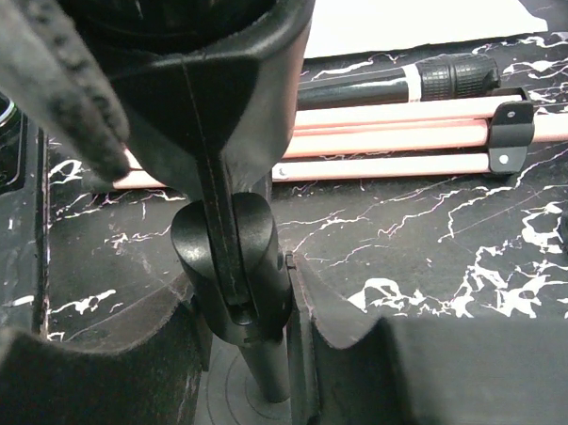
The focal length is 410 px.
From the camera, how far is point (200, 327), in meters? 0.104 m
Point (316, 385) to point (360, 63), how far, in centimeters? 39.3 cm
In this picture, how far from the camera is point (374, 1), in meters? 0.469 m
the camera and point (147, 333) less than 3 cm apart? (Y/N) N
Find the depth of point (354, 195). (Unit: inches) 11.8 in
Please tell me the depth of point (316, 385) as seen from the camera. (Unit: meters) 0.050 m
